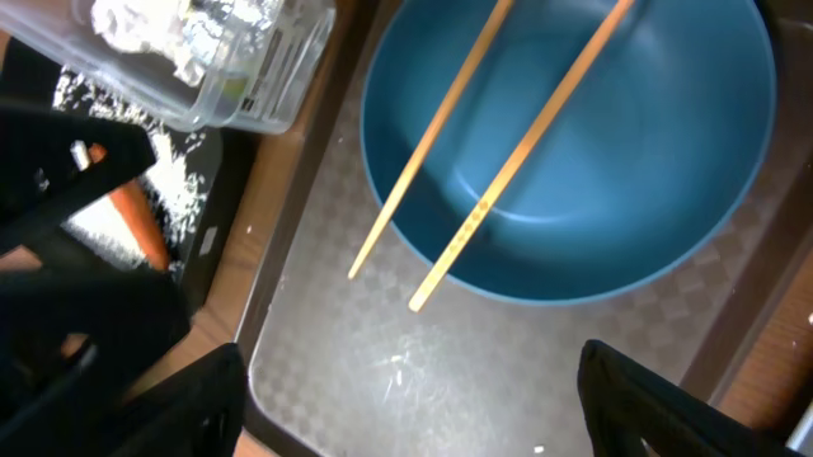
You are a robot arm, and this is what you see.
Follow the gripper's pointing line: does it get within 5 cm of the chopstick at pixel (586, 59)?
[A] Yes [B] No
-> [B]
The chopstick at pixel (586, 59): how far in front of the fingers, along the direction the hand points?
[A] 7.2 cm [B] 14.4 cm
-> [B]
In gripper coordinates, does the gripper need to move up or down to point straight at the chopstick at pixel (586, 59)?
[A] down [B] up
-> [B]
